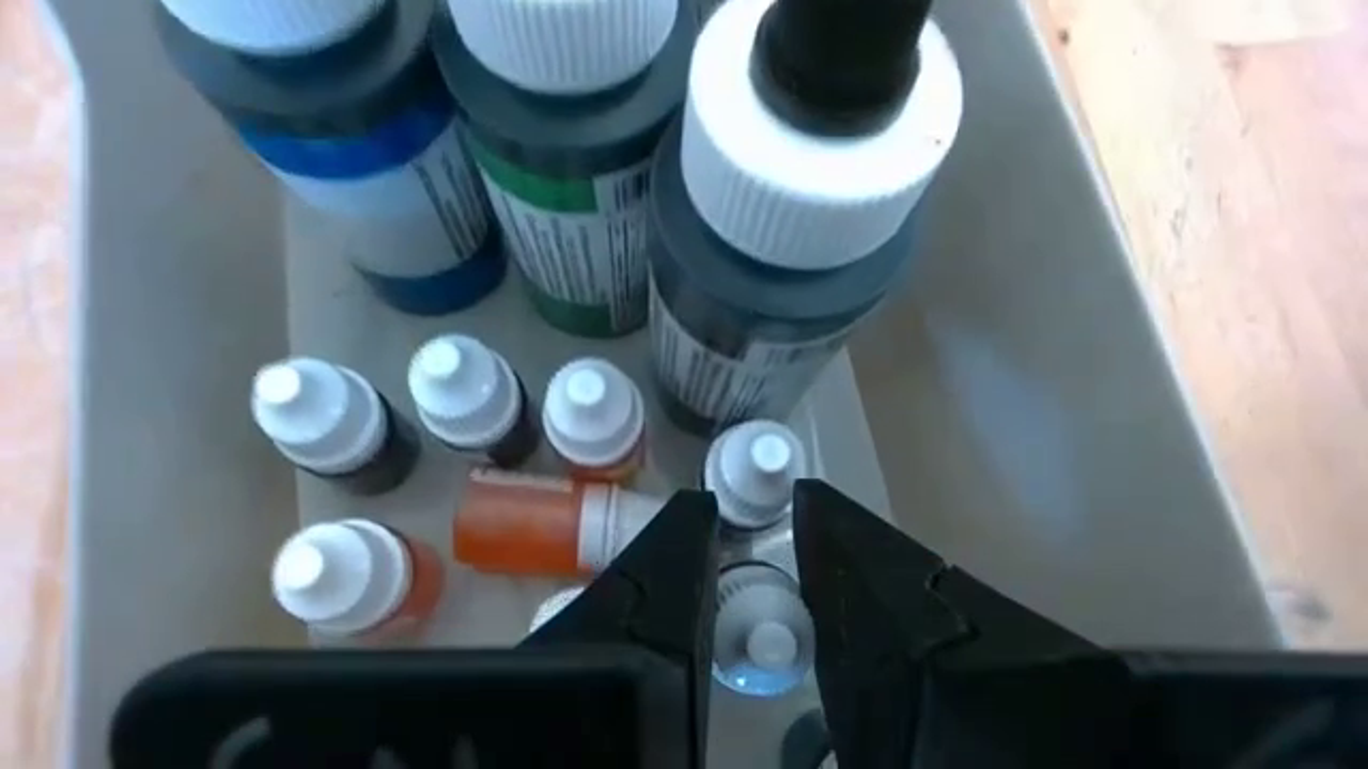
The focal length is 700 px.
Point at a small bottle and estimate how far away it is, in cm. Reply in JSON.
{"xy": [325, 417], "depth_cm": 11.2}
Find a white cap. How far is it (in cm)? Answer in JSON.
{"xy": [804, 199], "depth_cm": 6.5}
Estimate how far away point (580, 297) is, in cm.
13.5
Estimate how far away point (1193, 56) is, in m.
0.20
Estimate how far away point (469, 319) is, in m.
0.16
